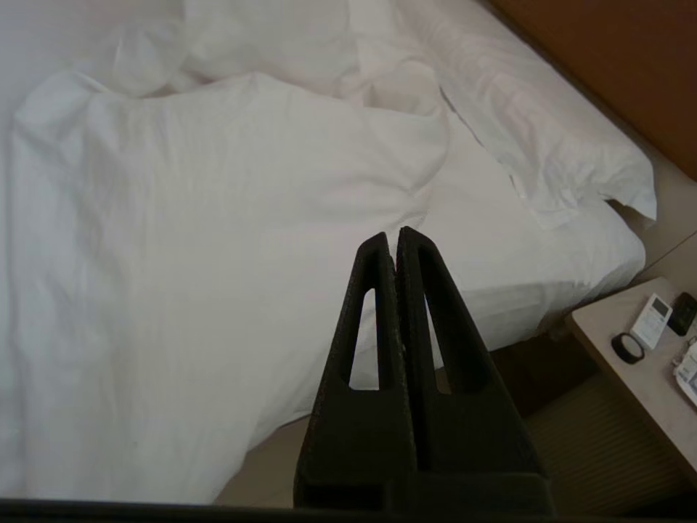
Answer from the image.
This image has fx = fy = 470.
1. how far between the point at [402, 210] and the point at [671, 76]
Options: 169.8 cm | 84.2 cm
84.2 cm
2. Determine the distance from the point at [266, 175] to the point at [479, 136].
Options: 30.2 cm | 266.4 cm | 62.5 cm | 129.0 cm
62.5 cm
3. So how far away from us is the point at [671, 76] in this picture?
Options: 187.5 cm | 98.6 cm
98.6 cm
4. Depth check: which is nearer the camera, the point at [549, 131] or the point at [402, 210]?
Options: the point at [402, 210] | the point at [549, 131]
the point at [402, 210]
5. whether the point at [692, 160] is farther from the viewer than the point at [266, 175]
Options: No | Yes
Yes
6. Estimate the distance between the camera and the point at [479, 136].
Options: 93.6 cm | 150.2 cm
93.6 cm
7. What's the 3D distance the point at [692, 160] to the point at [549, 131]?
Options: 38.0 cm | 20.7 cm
38.0 cm
